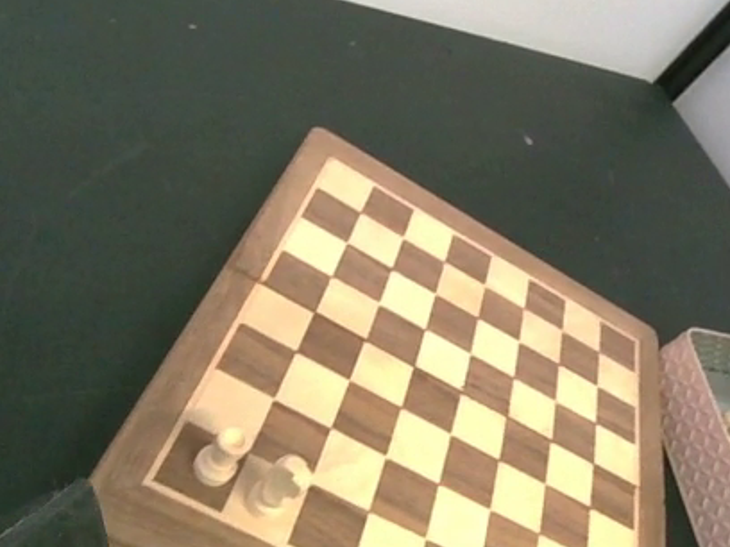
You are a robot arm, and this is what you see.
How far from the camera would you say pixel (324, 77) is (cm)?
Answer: About 53.8 cm.
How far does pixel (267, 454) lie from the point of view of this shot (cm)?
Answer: Roughly 31.0 cm.
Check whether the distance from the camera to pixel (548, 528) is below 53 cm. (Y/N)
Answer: Y
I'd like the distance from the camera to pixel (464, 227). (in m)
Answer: I'd estimate 0.467 m.
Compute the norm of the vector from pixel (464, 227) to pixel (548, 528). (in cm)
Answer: roughly 20.1 cm
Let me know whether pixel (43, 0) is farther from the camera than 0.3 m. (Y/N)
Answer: Y
